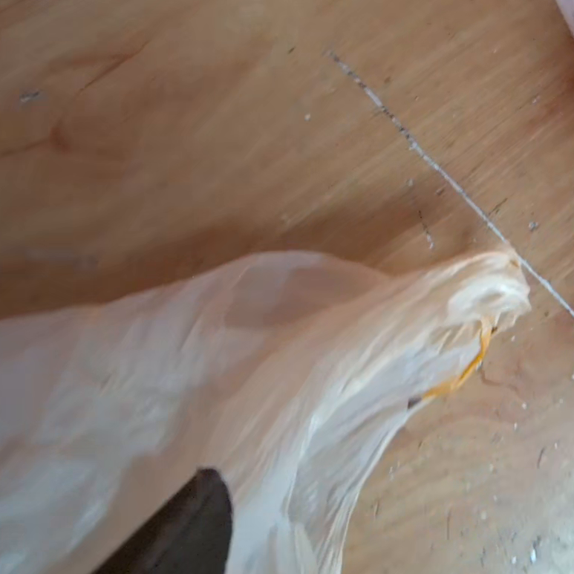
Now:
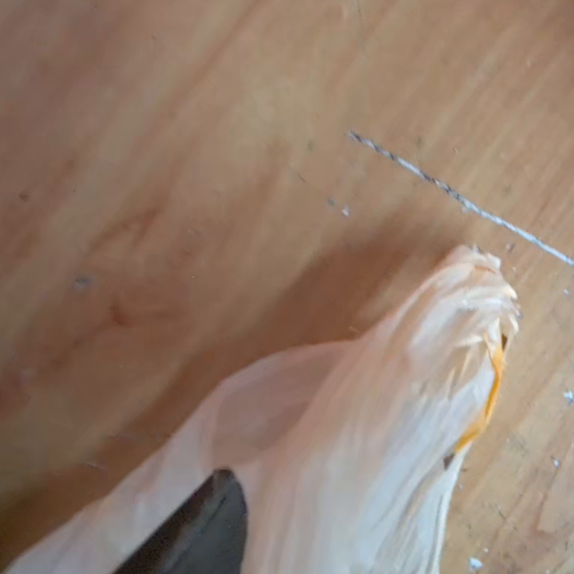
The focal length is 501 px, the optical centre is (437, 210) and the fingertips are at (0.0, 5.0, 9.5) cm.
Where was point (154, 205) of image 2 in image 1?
[126, 51]
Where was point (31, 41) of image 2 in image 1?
out of view
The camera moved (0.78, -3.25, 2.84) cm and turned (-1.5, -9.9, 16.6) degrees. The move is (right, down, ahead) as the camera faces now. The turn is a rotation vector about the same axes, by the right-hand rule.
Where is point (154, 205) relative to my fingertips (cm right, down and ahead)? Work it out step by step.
Match in image 1: (126, 51)
Lens distortion: small, but non-square pixels can throw off triangulation
Depth by eye ~ 20.7 cm
Right of the camera = (x - centre x) * depth / focal length = (154 - 437) * 20.7 / 501 = -11.7 cm
Down from the camera = (y - centre y) * depth / focal length = (205 - 210) * 20.7 / 501 = -0.2 cm
Offset = (right, down, depth) - fingertips = (-11.7, -0.2, 20.7) - (0.0, 5.0, 9.5) = (-11.7, -5.2, 11.2) cm
If I closed now, would that point be between the fingertips? no
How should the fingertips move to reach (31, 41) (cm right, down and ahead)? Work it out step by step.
Match in image 1: out of view, so can't triangulate
Depth by eye ~ 22.2 cm
Right of the camera ~ -18.1 cm
Down from the camera ~ -7.0 cm
Offset = (right, down, depth) - fingertips = (-18.1, -7.0, 22.2) - (0.0, 5.0, 9.5) = (-18.1, -12.0, 12.7) cm
If I closed now, would that point be between the fingertips? no
